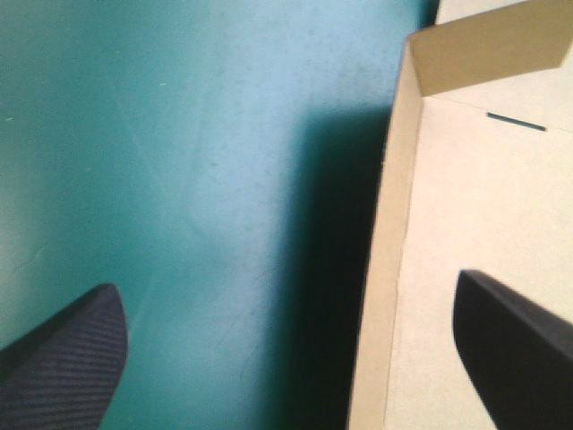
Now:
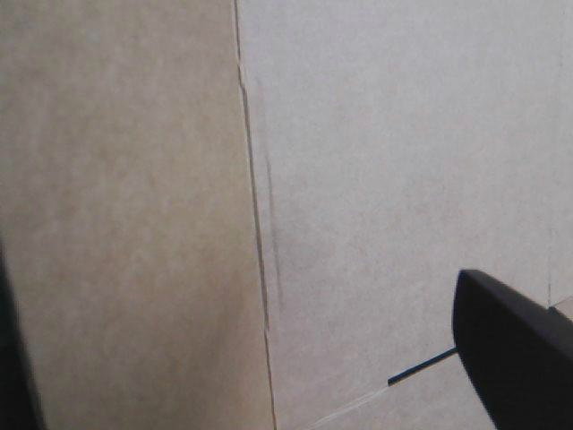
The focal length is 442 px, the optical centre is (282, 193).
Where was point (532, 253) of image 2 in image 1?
out of view
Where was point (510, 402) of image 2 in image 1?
on the gripper
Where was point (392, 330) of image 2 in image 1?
out of view
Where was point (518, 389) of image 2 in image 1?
on the gripper
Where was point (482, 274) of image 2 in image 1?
on the gripper
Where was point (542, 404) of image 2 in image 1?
on the gripper
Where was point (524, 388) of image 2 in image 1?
on the gripper
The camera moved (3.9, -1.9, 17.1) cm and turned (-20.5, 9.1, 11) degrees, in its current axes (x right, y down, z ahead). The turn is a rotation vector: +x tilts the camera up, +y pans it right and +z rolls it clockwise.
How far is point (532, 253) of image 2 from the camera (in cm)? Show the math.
In image 1: out of view, so can't triangulate
Estimated depth ≈ 25.7 cm
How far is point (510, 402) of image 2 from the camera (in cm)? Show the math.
In image 1: it moves with the camera, so can't triangulate
Estimated depth ≈ 9.5 cm
